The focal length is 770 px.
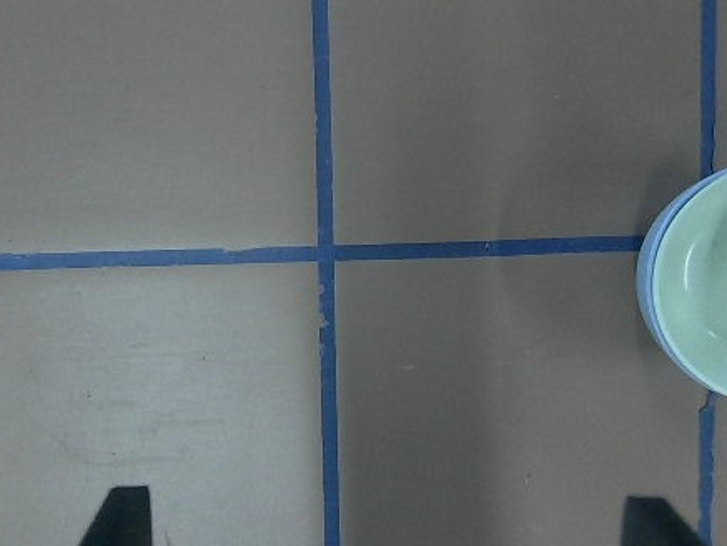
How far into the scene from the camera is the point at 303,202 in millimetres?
480

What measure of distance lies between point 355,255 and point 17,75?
237 mm

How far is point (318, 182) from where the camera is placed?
1.576ft

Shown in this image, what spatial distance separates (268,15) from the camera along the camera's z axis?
469 mm

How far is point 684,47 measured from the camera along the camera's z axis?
1.619 feet

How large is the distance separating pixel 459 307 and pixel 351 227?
0.09 meters

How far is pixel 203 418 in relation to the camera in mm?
485

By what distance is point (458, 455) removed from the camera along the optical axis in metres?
0.50

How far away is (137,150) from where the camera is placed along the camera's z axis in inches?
18.47

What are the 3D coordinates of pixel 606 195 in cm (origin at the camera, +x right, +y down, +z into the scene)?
(15.2, -4.9, 49.8)

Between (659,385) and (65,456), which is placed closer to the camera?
(65,456)

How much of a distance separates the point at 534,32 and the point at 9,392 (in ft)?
1.31

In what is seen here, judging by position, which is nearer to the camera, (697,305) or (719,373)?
(719,373)

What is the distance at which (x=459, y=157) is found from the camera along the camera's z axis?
0.49 meters

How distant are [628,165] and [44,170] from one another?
0.36m

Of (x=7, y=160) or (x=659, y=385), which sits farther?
(x=659, y=385)

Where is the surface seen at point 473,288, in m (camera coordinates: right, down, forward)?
(0.069, 0.010, 0.494)

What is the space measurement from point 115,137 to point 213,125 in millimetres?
61

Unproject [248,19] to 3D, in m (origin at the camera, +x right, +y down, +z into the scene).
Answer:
(-0.071, -0.157, 0.469)

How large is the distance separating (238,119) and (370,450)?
225 millimetres

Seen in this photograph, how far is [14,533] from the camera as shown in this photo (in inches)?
18.97
